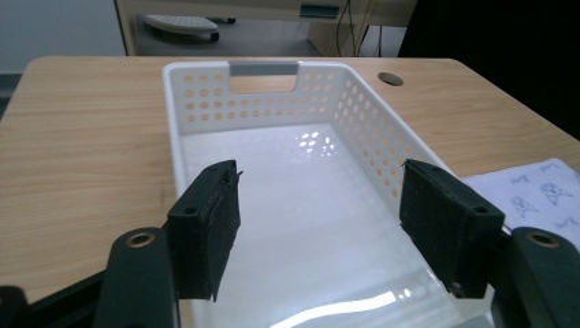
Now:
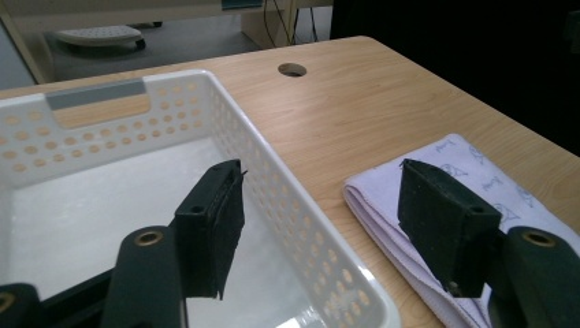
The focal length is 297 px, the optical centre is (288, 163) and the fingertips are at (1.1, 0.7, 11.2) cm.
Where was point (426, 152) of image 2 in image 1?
[529, 169]
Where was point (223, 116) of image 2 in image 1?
[358, 105]
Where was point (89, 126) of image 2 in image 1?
[248, 94]
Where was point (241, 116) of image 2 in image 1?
[384, 106]
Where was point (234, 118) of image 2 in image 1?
[373, 107]
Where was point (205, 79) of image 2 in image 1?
[345, 72]
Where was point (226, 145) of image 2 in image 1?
[347, 132]
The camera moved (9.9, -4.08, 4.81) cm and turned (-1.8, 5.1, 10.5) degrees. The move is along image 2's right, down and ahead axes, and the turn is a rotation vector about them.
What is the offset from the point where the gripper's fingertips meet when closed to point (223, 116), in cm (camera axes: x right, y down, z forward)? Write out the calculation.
Match in image 1: (358, 105)
Lens distortion: small
With the camera's turn undone = (358, 105) rotated by (1.8, -5.1, -10.5) degrees = (319, 87)
Shift in x = 319 − 223 = 96 px
Pixels from centre = 319 − 288 = 31 px
Depth = (focal length × move right − pixels from centre × move ahead) / shift = (297 × 9.9 − 31 × 4.81) / 96 = (2940.3 − 149.11) / 96 = 2791.19 / 96 = 29.1 cm
Right of the camera = (x − centre x) × depth / focal length = (223 − 288) × 29.1 / 297 = -6.4 cm
Down from the camera = (y − centre y) × depth / focal length = (116 − 163) × 29.1 / 297 = -4.6 cm
From the fingertips = (right, down, depth) − fingertips = (-6.4, -4.6, 29.1) − (1.1, 0.7, 11.2) = (-7.5, -5.3, 17.9) cm
Between the fingers? no
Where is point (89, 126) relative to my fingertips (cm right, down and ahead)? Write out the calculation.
Match in image 1: (248, 94)
Lens distortion: small
With the camera's turn undone = (248, 94) rotated by (1.8, -5.1, -10.5) degrees = (207, 94)
Shift in x = 207 − 89 = 118 px
Pixels from centre = 207 − 288 = -81 px
Depth = (focal length × move right − pixels from centre × move ahead) / shift = (297 × 9.9 − (-81) × 4.81) / 118 = (2940.3 − (-389.61)) / 118 = 3329.91 / 118 = 28.2 cm
Right of the camera ≈ -19.1 cm
Down from the camera ≈ -3.5 cm
From the fingertips = (right, down, depth) − fingertips = (-19.1, -3.5, 28.2) − (1.1, 0.7, 11.2) = (-20.2, -4.2, 17.0) cm
Between the fingers? no
